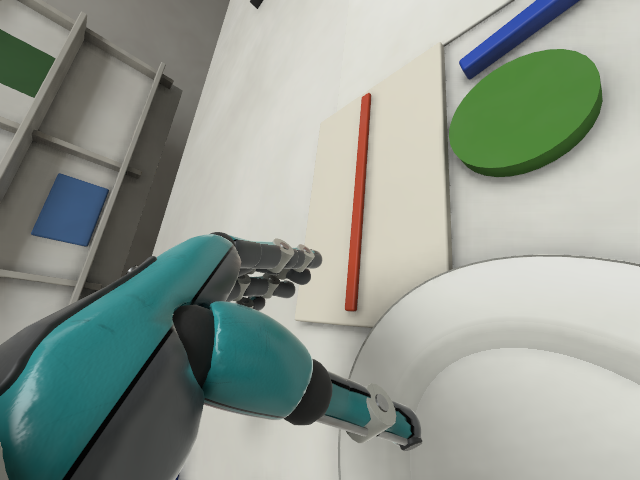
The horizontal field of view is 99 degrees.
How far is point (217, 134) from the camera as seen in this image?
0.689 m

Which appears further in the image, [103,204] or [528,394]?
[103,204]

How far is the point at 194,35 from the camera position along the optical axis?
2.393m

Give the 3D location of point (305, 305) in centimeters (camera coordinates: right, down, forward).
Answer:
(-1.3, 5.8, 24.4)

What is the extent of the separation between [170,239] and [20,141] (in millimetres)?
826

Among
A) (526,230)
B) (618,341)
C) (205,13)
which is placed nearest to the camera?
(618,341)

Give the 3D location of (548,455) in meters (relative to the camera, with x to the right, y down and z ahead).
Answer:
(0.092, 0.087, 0.111)

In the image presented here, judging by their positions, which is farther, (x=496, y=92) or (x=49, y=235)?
(x=49, y=235)

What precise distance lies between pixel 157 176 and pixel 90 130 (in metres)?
0.765

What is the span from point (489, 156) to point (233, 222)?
0.372 m

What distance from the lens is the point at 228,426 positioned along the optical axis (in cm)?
29.1

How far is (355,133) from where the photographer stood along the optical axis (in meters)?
0.262

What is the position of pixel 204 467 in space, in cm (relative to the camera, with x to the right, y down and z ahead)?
(-12.7, 25.0, 30.2)

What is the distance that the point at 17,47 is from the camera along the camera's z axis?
1.143 m

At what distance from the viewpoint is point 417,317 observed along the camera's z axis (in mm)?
156

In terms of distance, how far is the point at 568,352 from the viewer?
4.49 inches

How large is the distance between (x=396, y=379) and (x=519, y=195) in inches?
4.83

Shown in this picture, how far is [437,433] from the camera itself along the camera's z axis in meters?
0.142

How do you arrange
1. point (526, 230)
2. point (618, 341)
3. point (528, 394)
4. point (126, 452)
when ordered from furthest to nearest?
1. point (526, 230)
2. point (528, 394)
3. point (618, 341)
4. point (126, 452)

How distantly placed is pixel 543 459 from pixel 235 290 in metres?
0.143

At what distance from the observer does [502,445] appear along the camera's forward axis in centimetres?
12.2

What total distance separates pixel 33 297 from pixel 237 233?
1195mm

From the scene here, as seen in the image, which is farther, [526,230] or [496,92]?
[496,92]
